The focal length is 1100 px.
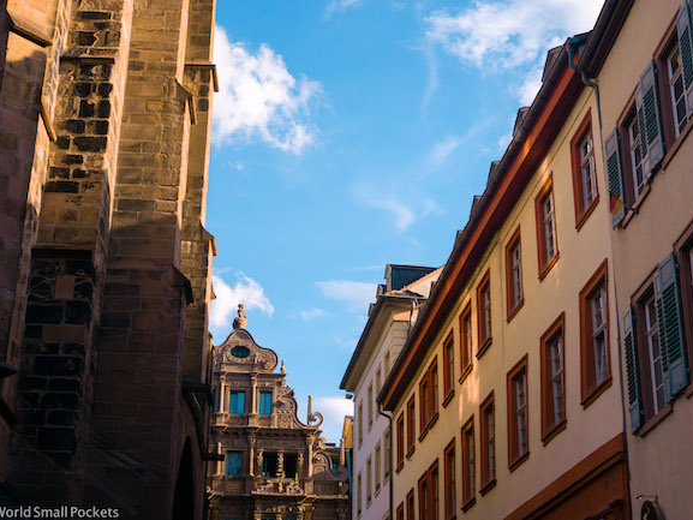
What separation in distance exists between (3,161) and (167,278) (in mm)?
6050

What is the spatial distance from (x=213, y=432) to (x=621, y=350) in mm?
33475

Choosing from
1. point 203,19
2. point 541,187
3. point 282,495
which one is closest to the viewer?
point 541,187

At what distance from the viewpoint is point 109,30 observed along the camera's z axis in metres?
16.7

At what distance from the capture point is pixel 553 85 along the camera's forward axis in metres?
16.7

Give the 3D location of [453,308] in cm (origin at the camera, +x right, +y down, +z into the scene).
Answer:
(235, 106, 2412)

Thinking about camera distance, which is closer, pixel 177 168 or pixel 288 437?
pixel 177 168

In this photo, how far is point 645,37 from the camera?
13.3m

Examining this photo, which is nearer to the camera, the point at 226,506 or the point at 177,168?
the point at 177,168

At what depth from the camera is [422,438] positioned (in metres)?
26.8

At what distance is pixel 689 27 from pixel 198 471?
1409cm

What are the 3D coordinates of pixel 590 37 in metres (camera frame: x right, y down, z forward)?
(3.31, -3.02, 14.87)

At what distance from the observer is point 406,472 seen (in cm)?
2907

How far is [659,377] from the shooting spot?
12.4 meters

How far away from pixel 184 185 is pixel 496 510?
7779mm

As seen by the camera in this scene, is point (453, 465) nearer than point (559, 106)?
No

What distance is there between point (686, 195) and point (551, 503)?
5.98 m

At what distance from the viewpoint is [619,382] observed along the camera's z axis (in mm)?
13522

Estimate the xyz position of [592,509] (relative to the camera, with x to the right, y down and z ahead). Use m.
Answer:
(3.19, 3.23, 14.17)

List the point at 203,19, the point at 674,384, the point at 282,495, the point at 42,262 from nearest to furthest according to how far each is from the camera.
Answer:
the point at 674,384
the point at 42,262
the point at 203,19
the point at 282,495

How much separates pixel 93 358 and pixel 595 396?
710 centimetres

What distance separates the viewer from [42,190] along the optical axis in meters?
15.3

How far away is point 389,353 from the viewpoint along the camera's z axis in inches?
1352
